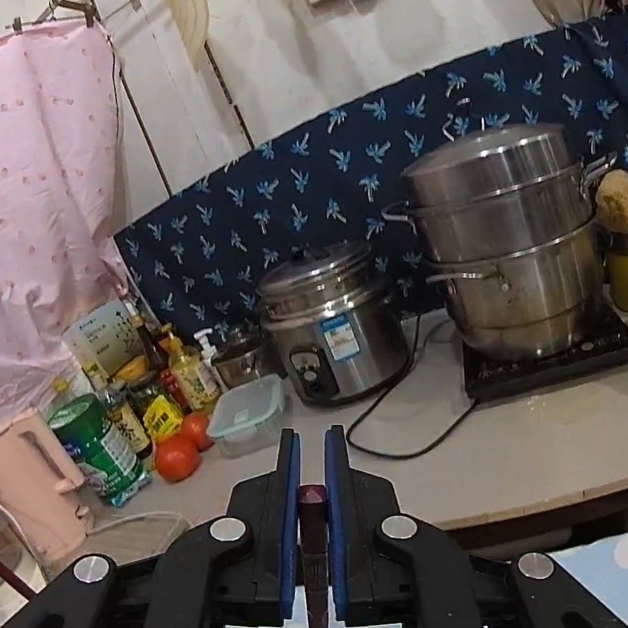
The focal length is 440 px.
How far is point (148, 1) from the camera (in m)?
0.924
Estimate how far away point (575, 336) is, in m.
0.571
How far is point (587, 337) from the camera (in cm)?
57.6
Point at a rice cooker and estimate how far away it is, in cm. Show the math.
Location: (332, 323)
Edge pixels: (277, 350), (390, 295)
Apparent size = √((390 - 277)² + (350 - 295)²) = 126 px
Actual size ≈ 22.9 cm
Distance = focal length · actual size / apparent size = 440 · 22.9 / 126 = 80.0 cm
